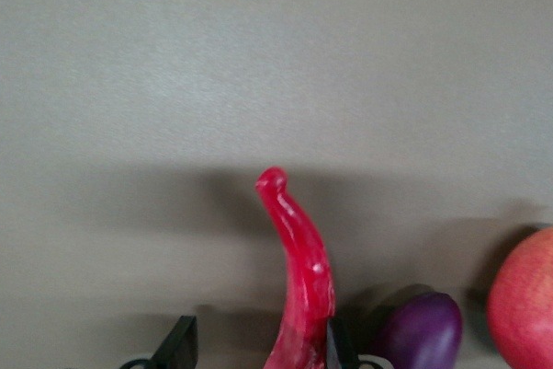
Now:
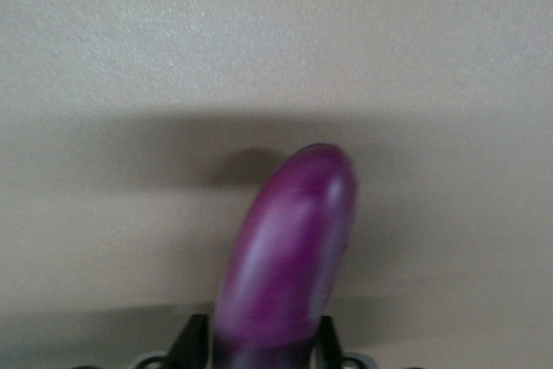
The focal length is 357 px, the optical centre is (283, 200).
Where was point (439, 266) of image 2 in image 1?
out of view
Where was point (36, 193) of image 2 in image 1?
[167, 296]
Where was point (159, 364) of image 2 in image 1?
on the gripper
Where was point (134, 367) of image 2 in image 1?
on the gripper
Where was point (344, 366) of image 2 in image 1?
on the gripper
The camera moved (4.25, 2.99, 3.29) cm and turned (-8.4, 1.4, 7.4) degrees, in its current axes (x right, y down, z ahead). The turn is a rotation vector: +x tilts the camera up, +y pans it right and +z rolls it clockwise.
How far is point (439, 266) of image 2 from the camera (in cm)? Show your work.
In image 1: out of view, so can't triangulate
Depth ≈ 17.4 cm
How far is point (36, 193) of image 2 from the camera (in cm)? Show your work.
In image 1: (167, 296)
Lens distortion: small
With the camera's turn undone = (167, 296) rotated by (8.4, -1.4, -7.4) degrees = (171, 256)
Shift in x = 171 − 36 = 135 px
Pixels from centre = 171 − 283 = -112 px
Depth = (focal length × move right − pixels from centre × move ahead) / shift = (357 × 4.25 − (-112) × 3.29) / 135 = (1517.25 − (-368.48)) / 135 = 1885.73 / 135 = 14.0 cm
